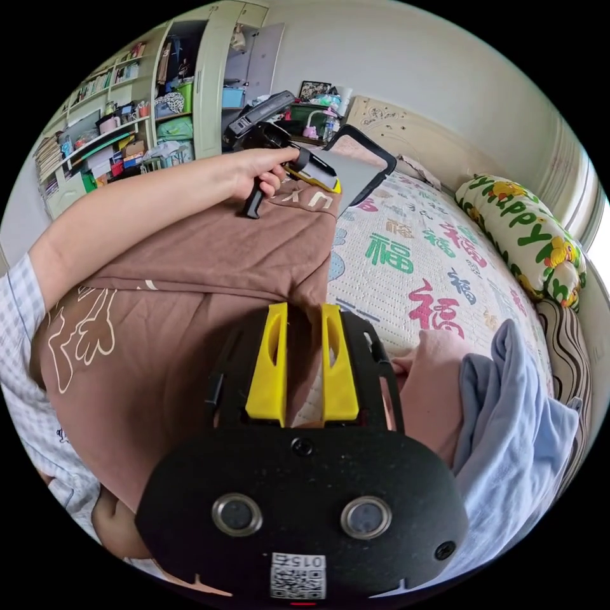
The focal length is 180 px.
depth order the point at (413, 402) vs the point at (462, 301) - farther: the point at (462, 301)
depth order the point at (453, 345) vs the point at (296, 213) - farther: the point at (296, 213)
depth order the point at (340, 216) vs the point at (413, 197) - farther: the point at (413, 197)
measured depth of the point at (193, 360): 128 mm
